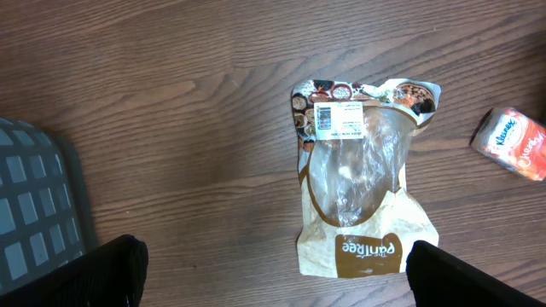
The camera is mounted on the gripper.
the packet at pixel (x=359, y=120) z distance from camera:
28 cm
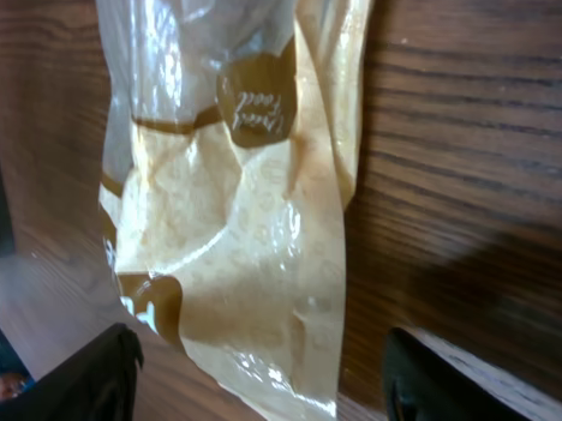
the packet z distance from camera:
8 cm
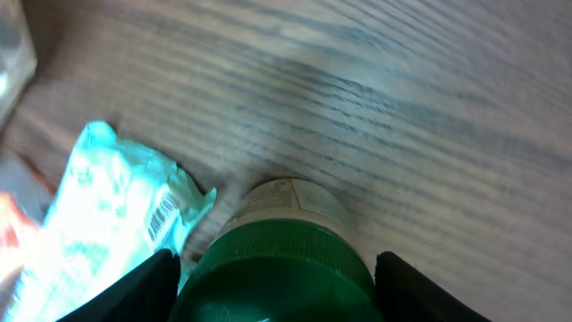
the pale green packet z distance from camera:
15 cm
